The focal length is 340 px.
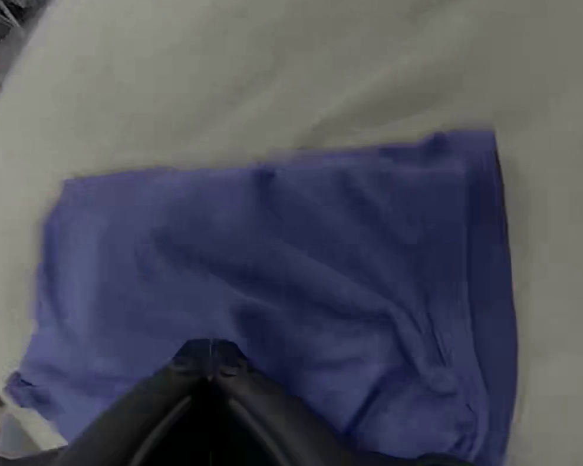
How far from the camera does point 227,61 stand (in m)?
0.213

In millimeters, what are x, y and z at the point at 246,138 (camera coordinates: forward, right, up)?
(183, -24, 53)

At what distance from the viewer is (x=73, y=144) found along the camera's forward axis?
29.3cm

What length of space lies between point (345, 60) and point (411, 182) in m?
0.081

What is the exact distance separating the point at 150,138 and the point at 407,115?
0.590 ft

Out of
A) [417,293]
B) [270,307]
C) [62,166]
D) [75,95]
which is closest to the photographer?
[417,293]

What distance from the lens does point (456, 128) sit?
0.134 m

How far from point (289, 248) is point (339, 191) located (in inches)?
1.34

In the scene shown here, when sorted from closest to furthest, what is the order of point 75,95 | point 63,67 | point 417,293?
point 417,293 → point 75,95 → point 63,67

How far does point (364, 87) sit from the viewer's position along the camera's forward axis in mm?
160

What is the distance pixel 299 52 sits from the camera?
0.610ft

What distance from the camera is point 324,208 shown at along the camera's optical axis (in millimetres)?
150

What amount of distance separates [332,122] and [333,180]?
0.033 metres

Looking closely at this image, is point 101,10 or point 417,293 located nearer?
point 417,293

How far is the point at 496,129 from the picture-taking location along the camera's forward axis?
12.6 centimetres

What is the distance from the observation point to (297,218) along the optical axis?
0.511 feet

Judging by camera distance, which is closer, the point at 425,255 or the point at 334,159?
the point at 425,255

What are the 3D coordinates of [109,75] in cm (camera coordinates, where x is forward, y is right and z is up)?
(30.2, -19.3, 17.5)

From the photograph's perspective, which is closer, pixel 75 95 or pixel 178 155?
pixel 178 155

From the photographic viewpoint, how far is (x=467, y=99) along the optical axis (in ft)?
0.441

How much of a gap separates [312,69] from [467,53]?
3.38 inches

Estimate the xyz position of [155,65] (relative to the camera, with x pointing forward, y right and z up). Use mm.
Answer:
(260, -118, 153)

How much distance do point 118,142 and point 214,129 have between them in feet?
0.359
